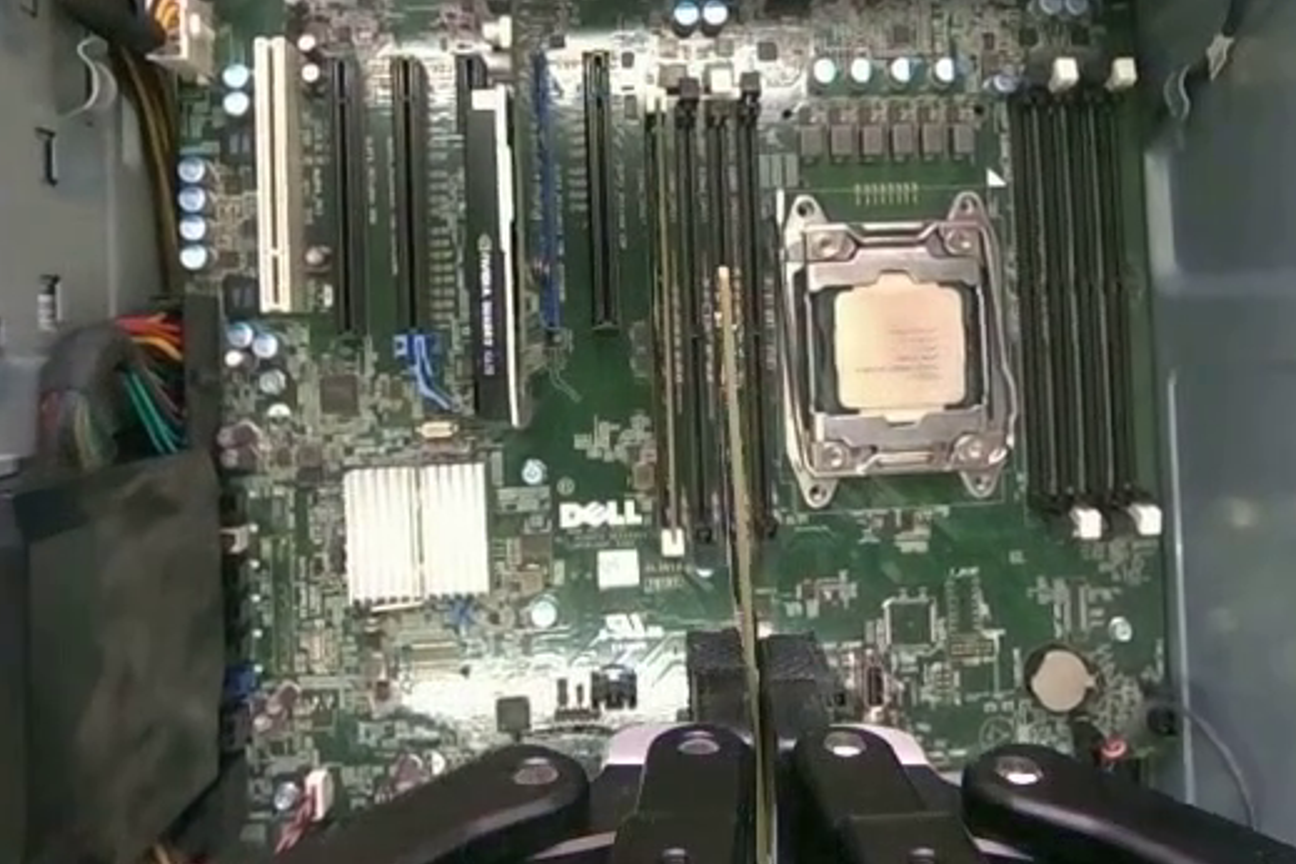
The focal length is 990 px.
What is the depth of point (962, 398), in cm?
32.8
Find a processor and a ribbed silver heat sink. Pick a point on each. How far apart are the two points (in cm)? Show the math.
Processor: pixel (900, 345), depth ≈ 32.5 cm
Ribbed silver heat sink: pixel (415, 533), depth ≈ 30.9 cm
Offset in the image plane ≈ 16.5 cm
Depth offset = 32.5 - 30.9 = 1.6 cm
Straight-line distance = sqrt(offset in the image plane^2 + depth offset^2) = sqrt(16.5^2 + 1.6^2) = 16.6 cm
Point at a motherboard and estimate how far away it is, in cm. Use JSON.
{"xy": [623, 513], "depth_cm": 32.4}
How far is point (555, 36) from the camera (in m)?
0.327
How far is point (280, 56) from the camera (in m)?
0.305
